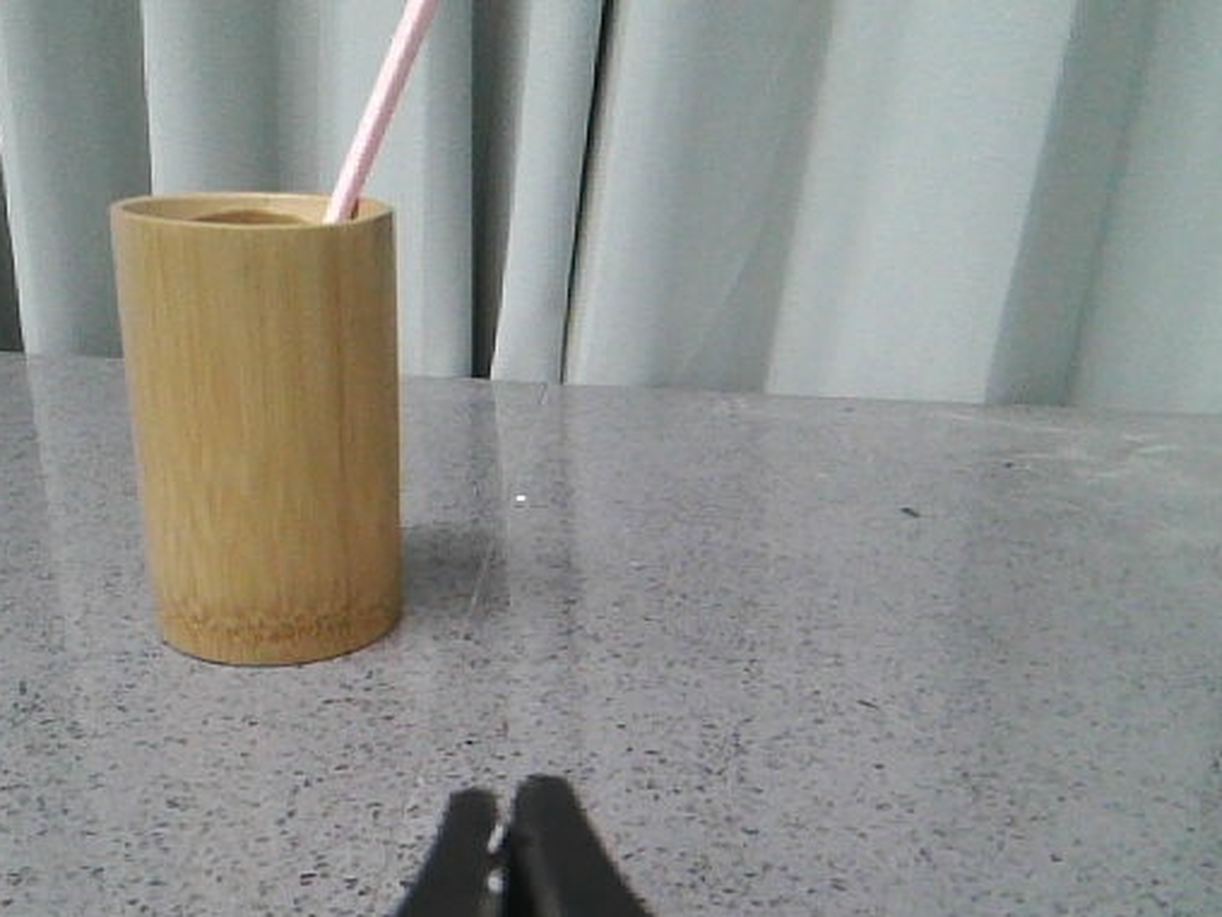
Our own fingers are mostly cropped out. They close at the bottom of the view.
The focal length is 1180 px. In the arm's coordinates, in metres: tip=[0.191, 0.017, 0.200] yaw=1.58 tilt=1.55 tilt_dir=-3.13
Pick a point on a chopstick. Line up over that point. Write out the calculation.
Chopstick: pixel (383, 102)
Spot straight below the gripper: below the picture
Error right in the picture ≈ -0.039 m
Error up in the picture ≈ 0.290 m
Picture right, in the arm's axes = (cos(yaw), sin(yaw)) = (cos(1.58), sin(1.58)) = (-0.009, 1.000)
Picture up, in the arm's axes = (-sin(yaw), cos(yaw)) = (-1.000, -0.009)
Move = error right * picture right + error up * picture up = -0.039 * (-0.009, 1.000) + 0.290 * (-1.000, -0.009) = (-0.290, -0.042) m
New position = tip + move = (0.191, 0.017) + (-0.290, -0.042) = (-0.099, -0.025) m
Length of the move = sqrt((-0.290)^2 + (-0.042)^2) = 0.293 m
Lined up to begin with (within 0.02 m)? 0.293 >= 0.02, so no
